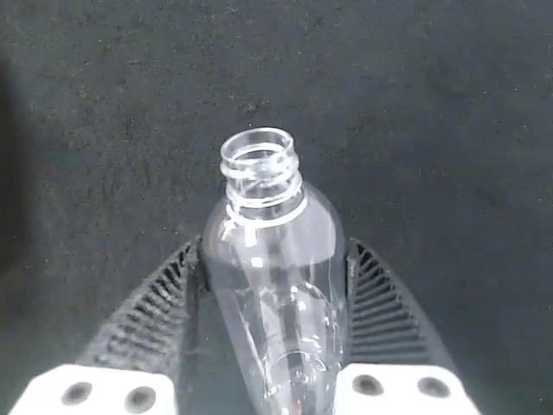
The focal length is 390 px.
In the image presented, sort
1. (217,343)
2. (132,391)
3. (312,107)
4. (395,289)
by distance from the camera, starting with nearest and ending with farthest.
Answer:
(132,391) → (395,289) → (217,343) → (312,107)

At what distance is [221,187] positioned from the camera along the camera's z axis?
229mm

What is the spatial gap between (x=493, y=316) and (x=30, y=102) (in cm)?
29.7

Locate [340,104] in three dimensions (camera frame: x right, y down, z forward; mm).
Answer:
(41, -60, 236)

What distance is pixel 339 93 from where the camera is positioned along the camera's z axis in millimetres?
237

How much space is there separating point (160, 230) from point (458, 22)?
0.22 m

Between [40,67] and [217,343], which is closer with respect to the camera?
[217,343]

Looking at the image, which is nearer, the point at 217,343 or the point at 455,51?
the point at 217,343

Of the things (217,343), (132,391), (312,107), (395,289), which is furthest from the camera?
(312,107)

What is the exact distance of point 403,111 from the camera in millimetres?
234

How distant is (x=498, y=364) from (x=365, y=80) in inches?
6.90

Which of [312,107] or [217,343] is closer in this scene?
[217,343]

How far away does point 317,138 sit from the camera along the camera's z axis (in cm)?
23.3

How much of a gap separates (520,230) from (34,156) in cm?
28.5

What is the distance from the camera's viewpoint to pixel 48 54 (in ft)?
0.81

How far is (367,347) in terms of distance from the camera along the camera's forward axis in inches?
3.47

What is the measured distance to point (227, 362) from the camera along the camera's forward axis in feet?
0.67

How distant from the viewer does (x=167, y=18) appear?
0.818ft

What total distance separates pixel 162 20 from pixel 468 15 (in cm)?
19.1

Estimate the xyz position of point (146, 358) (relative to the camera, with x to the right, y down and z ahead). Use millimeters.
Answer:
(-28, 34, 88)

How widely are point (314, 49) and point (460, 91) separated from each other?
0.09 m

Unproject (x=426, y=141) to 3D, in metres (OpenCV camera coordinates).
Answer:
(0.091, -0.036, 0.231)

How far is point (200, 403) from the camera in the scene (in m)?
0.21
